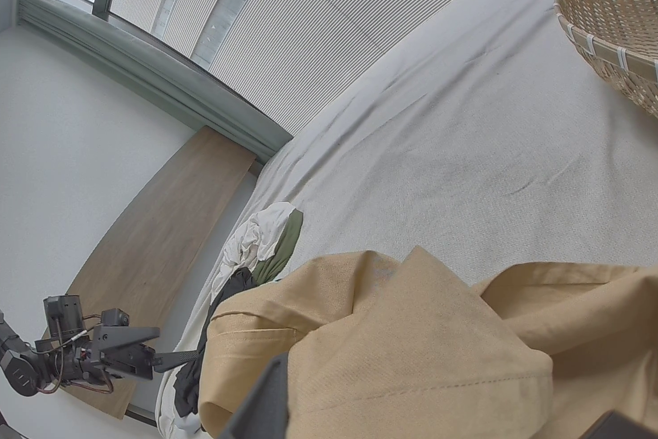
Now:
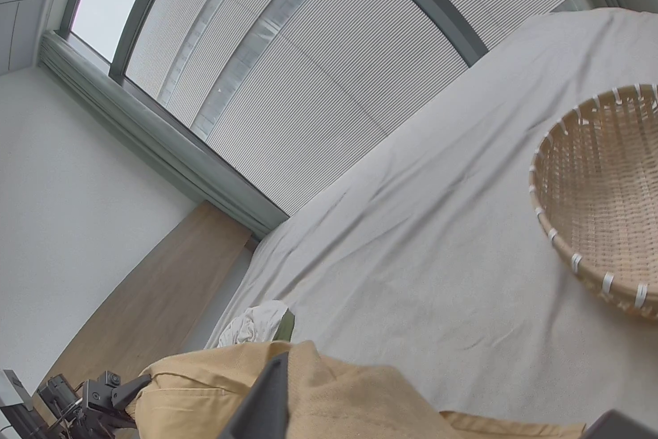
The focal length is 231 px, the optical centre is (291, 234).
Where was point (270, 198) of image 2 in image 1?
[274, 120]
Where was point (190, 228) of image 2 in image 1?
[191, 153]
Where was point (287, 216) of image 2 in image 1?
[292, 137]
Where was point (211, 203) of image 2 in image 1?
[212, 128]
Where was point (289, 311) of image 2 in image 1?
[297, 210]
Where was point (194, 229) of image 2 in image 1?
[195, 154]
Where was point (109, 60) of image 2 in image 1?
[91, 0]
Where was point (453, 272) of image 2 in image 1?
[485, 126]
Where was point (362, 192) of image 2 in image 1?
[373, 90]
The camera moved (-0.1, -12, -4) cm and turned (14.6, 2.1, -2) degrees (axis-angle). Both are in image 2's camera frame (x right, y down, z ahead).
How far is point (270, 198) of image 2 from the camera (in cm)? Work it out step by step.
In image 1: (274, 120)
Lens distortion: too large to triangulate
Estimated depth ~ 147.0 cm
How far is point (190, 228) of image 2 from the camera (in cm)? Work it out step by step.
In image 1: (191, 153)
Lens distortion: too large to triangulate
Estimated depth ~ 127.5 cm
